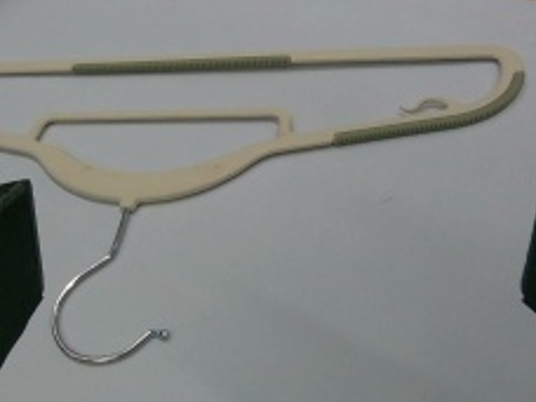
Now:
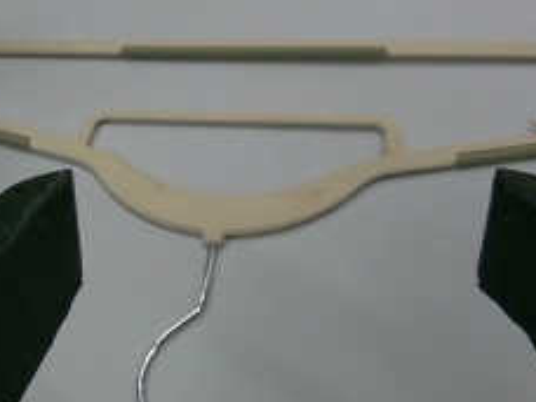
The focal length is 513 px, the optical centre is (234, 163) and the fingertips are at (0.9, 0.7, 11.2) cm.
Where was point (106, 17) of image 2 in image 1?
[64, 43]
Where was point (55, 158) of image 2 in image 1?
[7, 151]
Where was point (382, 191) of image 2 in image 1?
[274, 165]
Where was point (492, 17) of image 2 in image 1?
[385, 30]
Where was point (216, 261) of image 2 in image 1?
[129, 221]
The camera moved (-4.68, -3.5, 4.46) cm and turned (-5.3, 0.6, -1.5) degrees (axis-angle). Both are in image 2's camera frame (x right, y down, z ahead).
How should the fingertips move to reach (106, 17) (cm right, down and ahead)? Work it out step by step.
Match in image 1: (64, 43)
Lens distortion: small
With the camera's turn undone = (64, 43) rotated by (5.3, -0.6, 1.5) degrees = (57, -14)
Shift in x = 57 − 106 = -49 px
Pixels from centre = 57 − 234 = -177 px
Depth = (focal length × move right − pixels from centre × move ahead) ÷ shift = (513 × (-4.68) − (-177) × 4.46) ÷ (-49) = (-2400.84 − (-789.42)) ÷ (-49) = -1611.42 ÷ (-49) = 32.9 cm
Right of the camera = (x − centre x) × depth ÷ focal length = (106 − 234) × 32.9 ÷ 513 = -8.2 cm
Down from the camera = (y − centre y) × depth ÷ focal length = (17 − 163) × 32.9 ÷ 513 = -9.4 cm
Offset = (right, down, depth) − fingertips = (-8.2, -9.4, 32.9) − (0.9, 0.7, 11.2) = (-9.1, -10.1, 21.7) cm
Between the fingers? no
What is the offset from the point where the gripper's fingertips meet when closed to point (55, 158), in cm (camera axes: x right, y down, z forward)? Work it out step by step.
Match in image 1: (7, 151)
Lens distortion: small
With the camera's turn undone = (7, 151) rotated by (5.3, -0.6, 1.5) degrees = (0, 97)
Shift in y = 97 − 158 = -61 px
Pixels from centre = 97 − 163 = -66 px
Depth = (focal length × move down − pixels from centre × move ahead) ÷ shift = (513 × (-3.5) − (-66) × 4.46) ÷ (-61) = (-1795.5 − (-294.36)) ÷ (-61) = -1501.14 ÷ (-61) = 24.6 cm
Right of the camera = (x − centre x) × depth ÷ focal length = (55 − 234) × 24.6 ÷ 513 = -8.6 cm
Down from the camera = (y − centre y) × depth ÷ focal length = (158 − 163) × 24.6 ÷ 513 = -0.2 cm
Offset = (right, down, depth) − fingertips = (-8.6, -0.2, 24.6) − (0.9, 0.7, 11.2) = (-9.5, -0.9, 13.4) cm
Between the fingers? no
